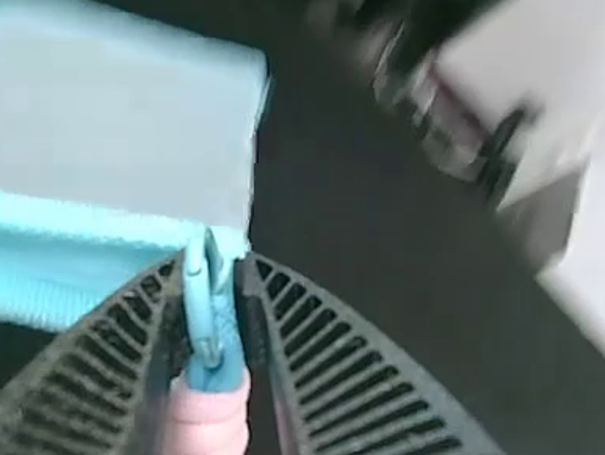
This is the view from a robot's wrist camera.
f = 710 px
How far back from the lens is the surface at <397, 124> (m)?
0.467
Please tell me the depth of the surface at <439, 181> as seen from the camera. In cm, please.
46.7
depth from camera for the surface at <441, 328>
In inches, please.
16.1
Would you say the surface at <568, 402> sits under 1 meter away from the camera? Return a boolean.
True
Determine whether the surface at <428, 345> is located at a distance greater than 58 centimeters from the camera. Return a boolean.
False
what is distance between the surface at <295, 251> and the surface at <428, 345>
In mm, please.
94
